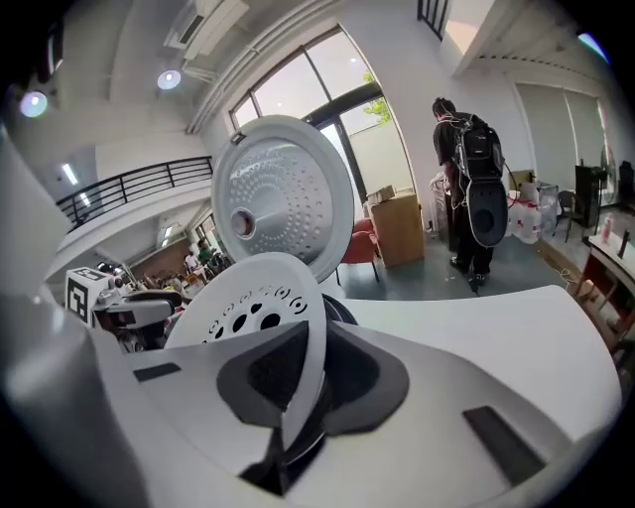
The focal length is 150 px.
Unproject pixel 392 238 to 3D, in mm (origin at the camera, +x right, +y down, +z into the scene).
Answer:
(850, -126, 1598)

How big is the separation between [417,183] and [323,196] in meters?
2.60

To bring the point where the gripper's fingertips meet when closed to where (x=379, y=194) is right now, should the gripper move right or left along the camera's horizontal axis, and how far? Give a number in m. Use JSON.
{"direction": "right", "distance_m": 0.651}

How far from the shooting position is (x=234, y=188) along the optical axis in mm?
225

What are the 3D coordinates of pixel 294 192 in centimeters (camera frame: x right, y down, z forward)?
(-3.1, -7.5, 18.9)

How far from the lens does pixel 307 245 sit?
0.692ft

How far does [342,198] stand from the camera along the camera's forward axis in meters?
0.16

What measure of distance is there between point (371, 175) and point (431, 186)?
109.3cm

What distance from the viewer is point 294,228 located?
8.32 inches

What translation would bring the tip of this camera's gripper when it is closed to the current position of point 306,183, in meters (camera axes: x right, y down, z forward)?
(-0.007, -0.135, 0.068)

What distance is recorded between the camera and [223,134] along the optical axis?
3072 millimetres

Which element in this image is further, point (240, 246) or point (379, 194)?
point (379, 194)

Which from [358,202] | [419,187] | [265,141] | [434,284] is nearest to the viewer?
[265,141]

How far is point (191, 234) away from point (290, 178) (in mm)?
6856

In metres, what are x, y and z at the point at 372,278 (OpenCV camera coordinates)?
(0.662, 0.344, 1.728)

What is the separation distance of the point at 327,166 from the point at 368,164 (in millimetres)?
2816

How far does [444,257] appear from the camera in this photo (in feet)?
4.83

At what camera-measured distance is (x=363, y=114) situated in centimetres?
198.2

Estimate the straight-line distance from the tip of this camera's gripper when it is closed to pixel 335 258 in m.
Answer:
0.09

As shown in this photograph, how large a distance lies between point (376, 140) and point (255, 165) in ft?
9.29

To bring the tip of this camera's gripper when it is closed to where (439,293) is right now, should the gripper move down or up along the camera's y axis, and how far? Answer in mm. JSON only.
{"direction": "down", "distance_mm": 348}

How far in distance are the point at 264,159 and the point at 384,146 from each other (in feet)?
9.22

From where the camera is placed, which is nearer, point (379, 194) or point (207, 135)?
point (379, 194)

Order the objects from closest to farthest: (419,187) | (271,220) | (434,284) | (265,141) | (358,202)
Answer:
(265,141), (271,220), (434,284), (419,187), (358,202)

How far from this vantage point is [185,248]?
4768mm

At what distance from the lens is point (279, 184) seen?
19.2cm

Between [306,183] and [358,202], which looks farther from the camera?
[358,202]
